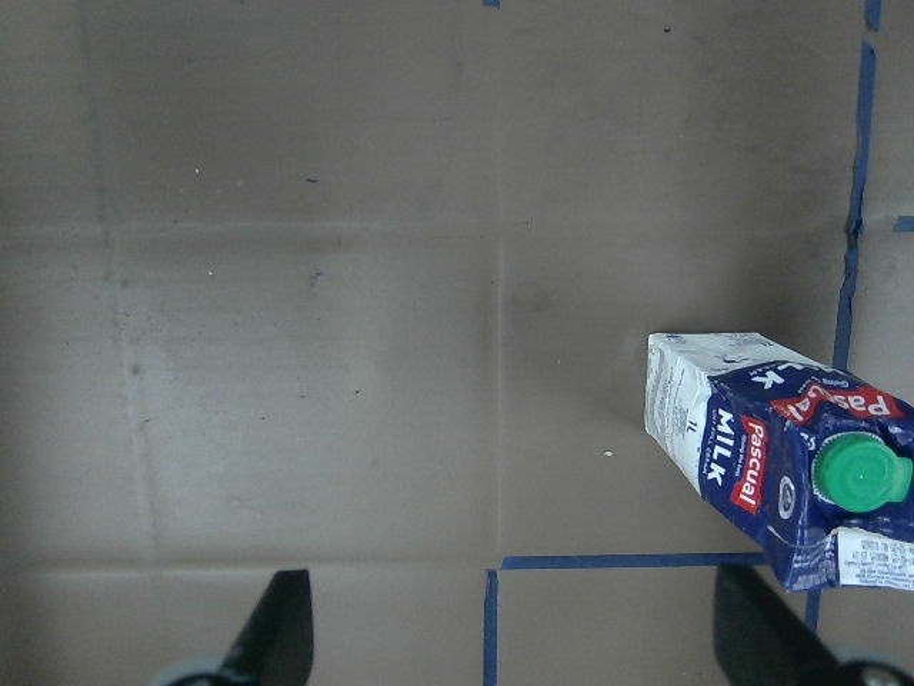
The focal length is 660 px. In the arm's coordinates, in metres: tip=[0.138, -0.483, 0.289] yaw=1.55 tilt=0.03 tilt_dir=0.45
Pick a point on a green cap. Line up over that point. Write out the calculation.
Green cap: pixel (859, 472)
Going straight down, the gripper lands at: (475, 374)
Error right in the picture ≈ 0.147 m
Error up in the picture ≈ -0.010 m
Picture right, in the arm's axes = (cos(yaw), sin(yaw)) = (cos(1.55), sin(1.55)) = (0.021, 1.000)
Picture up, in the arm's axes = (-sin(yaw), cos(yaw)) = (-1.000, 0.021)
Move = error right · picture right + error up · picture up = 0.147 · (0.021, 1.000) + (-0.010) · (-1.000, 0.021) = (0.013, 0.147) m
New position = tip + move = (0.138, -0.483) + (0.013, 0.147) = (0.151, -0.336) m
Distance to move = √(0.013² + 0.147²) = 0.148 m
Lined up to begin with (within 0.02 m)? 0.148 ≥ 0.02, so no
